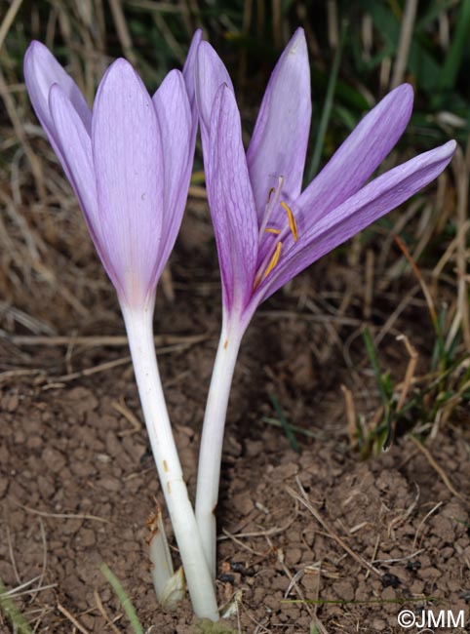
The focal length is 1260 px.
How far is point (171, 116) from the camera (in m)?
0.276
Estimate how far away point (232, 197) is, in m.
0.266
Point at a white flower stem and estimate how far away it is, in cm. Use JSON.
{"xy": [168, 461], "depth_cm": 28.3}
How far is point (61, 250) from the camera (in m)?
0.464
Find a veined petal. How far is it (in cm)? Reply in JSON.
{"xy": [129, 180], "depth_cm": 26.9}
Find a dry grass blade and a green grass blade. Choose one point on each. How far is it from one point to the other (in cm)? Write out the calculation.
Dry grass blade: pixel (99, 340), depth ≈ 39.2 cm
Green grass blade: pixel (328, 106), depth ≈ 39.0 cm
Difference in the image plane ≈ 10.1 cm
Depth difference = 39.2 − 39.0 = 0.2 cm
Distance = √(difference in the image plane² + depth difference²) = √(10.1² + 0.2²) = 10.1 cm
